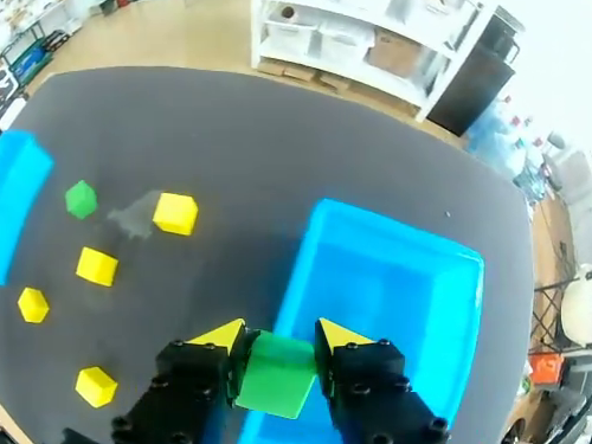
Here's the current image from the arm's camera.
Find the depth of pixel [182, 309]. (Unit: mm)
around 209mm
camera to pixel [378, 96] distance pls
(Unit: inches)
around 53.6in
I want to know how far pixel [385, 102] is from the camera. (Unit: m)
around 1.347m
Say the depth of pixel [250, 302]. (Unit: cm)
around 22.0cm
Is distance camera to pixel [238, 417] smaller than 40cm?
yes
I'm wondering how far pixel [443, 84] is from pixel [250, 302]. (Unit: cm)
around 145.2cm
